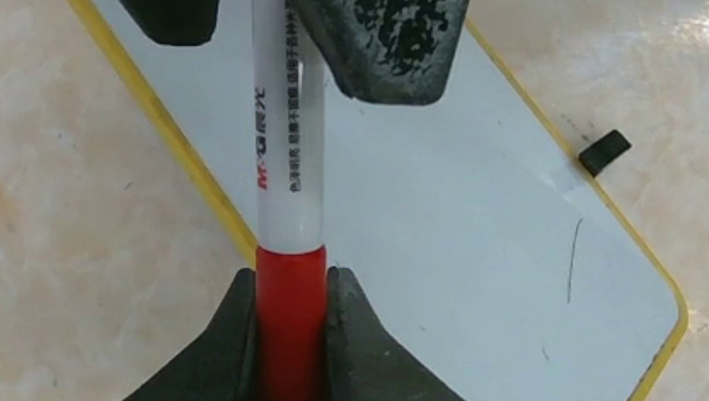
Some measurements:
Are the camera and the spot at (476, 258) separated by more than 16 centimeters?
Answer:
yes
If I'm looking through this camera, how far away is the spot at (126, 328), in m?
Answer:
about 0.437 meters
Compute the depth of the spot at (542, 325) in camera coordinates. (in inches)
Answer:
about 12.2 inches
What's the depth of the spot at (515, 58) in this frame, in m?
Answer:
about 0.424 meters
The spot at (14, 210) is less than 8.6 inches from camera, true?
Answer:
no
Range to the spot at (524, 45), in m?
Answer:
about 0.424 meters
